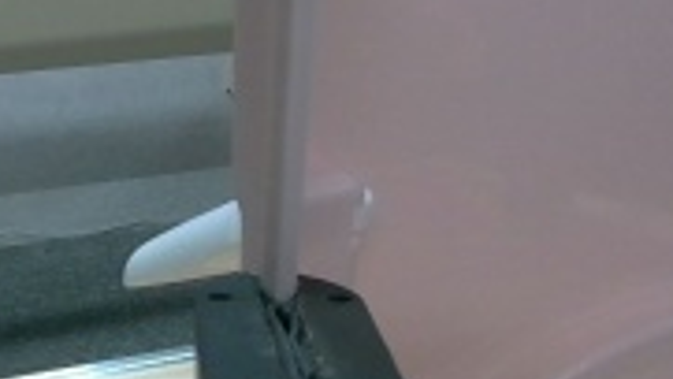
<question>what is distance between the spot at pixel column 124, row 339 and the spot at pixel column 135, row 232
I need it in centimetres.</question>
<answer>32.3</answer>
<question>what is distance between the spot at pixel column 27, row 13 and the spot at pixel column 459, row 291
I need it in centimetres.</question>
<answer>132.5</answer>
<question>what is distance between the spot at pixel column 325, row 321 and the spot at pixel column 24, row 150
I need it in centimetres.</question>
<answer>185.1</answer>
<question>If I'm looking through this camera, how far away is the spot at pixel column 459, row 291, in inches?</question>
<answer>7.4</answer>
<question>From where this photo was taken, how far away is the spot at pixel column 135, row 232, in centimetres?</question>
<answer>156.6</answer>
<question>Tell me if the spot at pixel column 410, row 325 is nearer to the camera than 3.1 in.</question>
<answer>No</answer>
